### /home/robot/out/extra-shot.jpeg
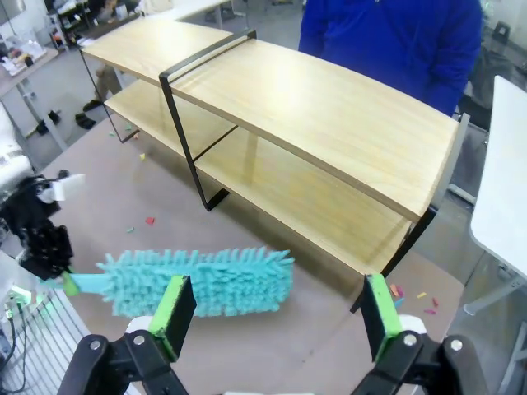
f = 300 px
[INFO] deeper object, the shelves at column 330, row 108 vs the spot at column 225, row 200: spot at column 225, row 200
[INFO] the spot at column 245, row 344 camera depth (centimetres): 51.7
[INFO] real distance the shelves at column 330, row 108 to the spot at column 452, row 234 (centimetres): 169.8
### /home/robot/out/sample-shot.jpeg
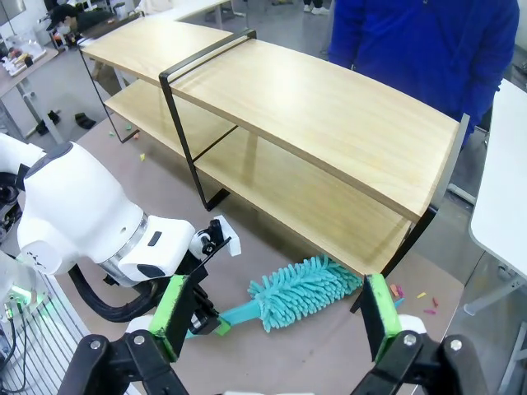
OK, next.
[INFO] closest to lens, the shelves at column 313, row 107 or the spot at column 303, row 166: shelves at column 313, row 107
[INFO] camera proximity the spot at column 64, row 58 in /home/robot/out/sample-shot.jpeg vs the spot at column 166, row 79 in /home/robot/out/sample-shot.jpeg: spot at column 166, row 79 in /home/robot/out/sample-shot.jpeg
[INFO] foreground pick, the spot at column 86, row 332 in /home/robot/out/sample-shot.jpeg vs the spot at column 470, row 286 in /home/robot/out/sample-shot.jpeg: spot at column 86, row 332 in /home/robot/out/sample-shot.jpeg
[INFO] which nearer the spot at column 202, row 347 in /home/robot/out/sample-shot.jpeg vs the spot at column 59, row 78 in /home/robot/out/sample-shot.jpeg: spot at column 202, row 347 in /home/robot/out/sample-shot.jpeg
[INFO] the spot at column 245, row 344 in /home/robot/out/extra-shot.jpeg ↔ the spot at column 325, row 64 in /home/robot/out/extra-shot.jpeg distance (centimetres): 50.9
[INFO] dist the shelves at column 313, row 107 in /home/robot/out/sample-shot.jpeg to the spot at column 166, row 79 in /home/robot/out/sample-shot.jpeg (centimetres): 22.5
